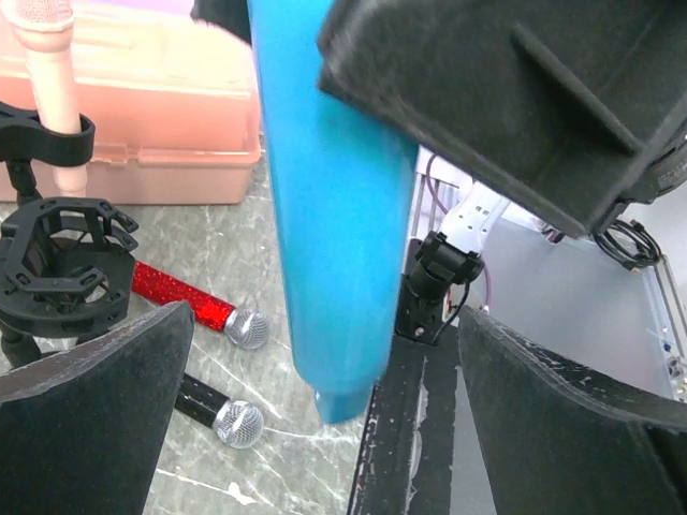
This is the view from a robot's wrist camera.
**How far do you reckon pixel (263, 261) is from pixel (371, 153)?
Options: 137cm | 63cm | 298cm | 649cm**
63cm

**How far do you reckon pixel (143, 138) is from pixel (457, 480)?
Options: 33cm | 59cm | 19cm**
59cm

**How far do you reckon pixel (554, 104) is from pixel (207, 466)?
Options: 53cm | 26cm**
53cm

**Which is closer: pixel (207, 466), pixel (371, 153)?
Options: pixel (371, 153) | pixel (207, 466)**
pixel (371, 153)

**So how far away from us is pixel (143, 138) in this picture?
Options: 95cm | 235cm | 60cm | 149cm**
60cm

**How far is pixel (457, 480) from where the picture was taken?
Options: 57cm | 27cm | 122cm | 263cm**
57cm

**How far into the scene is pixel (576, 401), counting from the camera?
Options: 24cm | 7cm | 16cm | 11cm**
7cm

